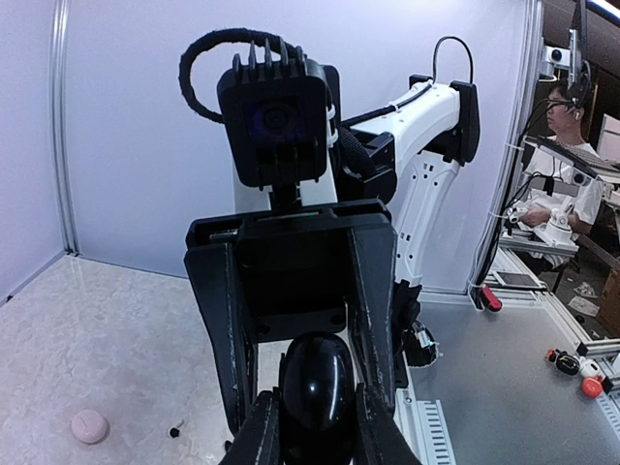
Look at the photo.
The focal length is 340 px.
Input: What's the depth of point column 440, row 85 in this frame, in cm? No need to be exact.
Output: about 37 cm
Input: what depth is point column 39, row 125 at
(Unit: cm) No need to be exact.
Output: about 58 cm
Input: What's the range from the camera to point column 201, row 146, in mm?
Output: about 661 mm
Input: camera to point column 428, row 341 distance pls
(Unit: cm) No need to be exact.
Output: about 58 cm
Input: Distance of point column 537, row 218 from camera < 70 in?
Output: yes
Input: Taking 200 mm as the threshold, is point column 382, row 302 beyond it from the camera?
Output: no
